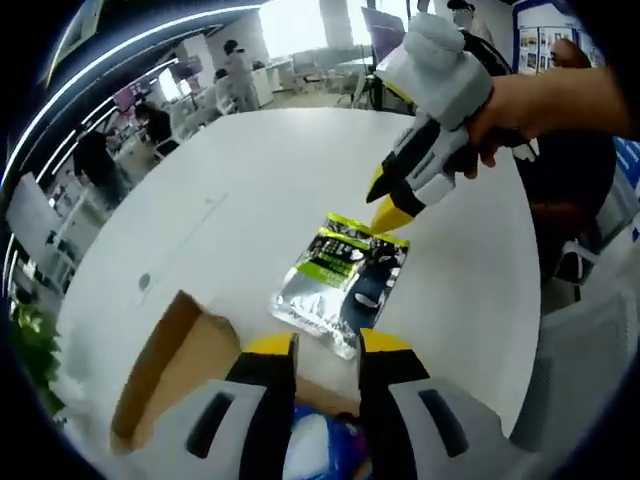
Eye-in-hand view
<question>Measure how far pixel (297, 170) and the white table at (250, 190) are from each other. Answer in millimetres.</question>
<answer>98</answer>
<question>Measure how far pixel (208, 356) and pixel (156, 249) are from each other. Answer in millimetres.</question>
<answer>275</answer>
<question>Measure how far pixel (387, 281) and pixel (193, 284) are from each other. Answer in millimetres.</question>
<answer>271</answer>
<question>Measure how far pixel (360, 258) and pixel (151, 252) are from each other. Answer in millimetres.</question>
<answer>409</answer>
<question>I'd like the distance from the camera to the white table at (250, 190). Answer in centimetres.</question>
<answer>37.5</answer>
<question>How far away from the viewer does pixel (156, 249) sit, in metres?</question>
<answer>0.324</answer>
